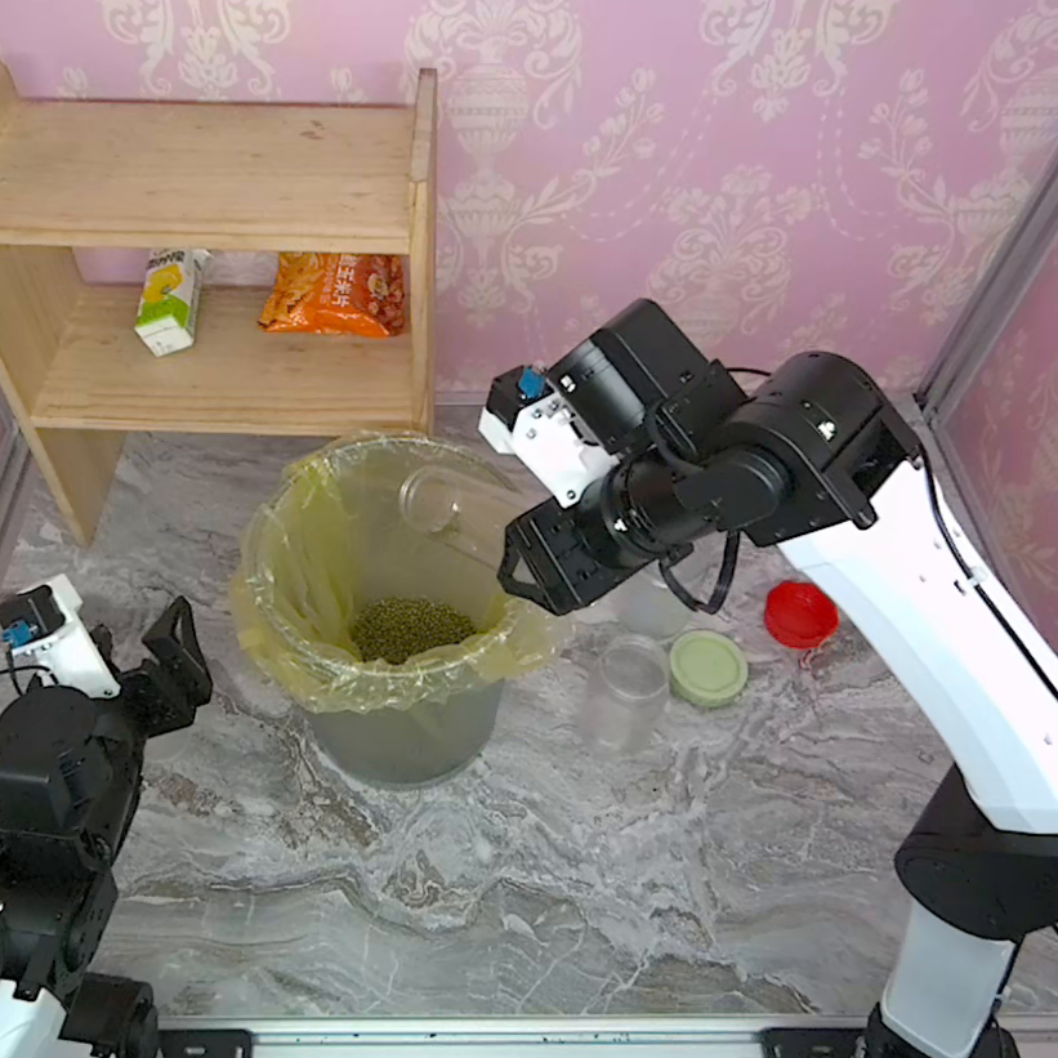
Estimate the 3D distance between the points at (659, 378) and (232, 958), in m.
0.63
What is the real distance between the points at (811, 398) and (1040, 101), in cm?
75.4
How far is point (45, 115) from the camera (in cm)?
86.7
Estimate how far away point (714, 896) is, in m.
0.85
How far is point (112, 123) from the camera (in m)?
0.86
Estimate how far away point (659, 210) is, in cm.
104.9
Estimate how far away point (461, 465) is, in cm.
81.6
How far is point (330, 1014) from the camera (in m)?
0.79
